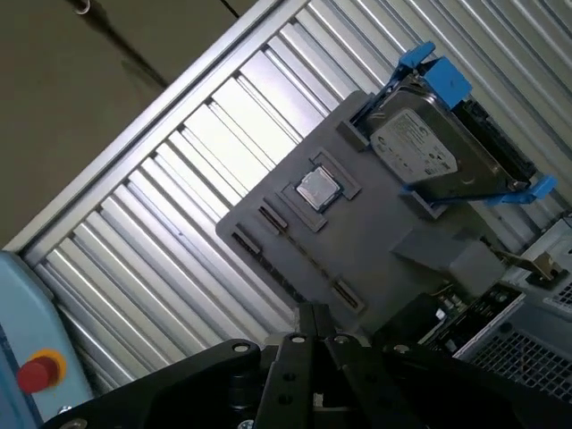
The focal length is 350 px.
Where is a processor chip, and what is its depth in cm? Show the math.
Location: (316, 188)
Edge pixels: (306, 175), (331, 200)
Apparent size = √((331 − 306)² + (200 − 175)²) = 35 px
Physical size ≈ 3.5 cm
Depth = focal length × physical size / apparent size = 350 × 3.5 / 35 = 35.0 cm
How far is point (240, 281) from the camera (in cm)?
36.7
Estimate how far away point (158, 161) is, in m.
0.360
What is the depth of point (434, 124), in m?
0.228
